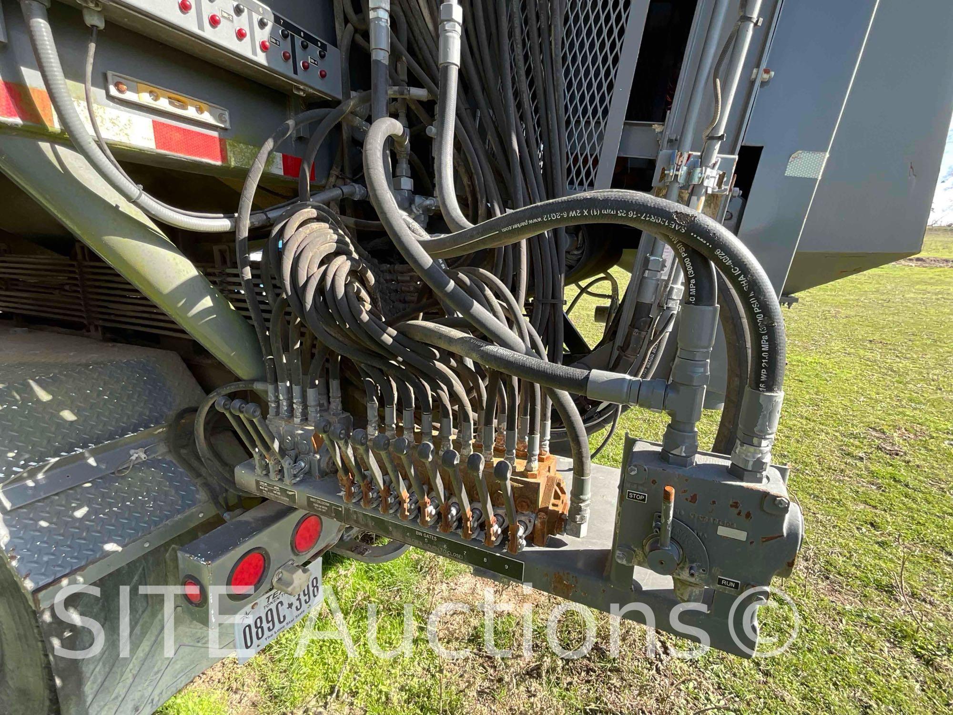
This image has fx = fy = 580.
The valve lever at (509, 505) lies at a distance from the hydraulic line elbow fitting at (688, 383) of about 33.9 centimeters.
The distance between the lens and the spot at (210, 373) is 146.9 centimeters.
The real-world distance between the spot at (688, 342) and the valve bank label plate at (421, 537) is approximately 57.3 centimeters.
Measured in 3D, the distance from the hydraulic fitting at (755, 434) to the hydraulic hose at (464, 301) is 41.5 centimeters.
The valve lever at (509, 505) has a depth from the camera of 91.0 centimeters.
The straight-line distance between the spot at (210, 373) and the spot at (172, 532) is 46.7 centimeters.
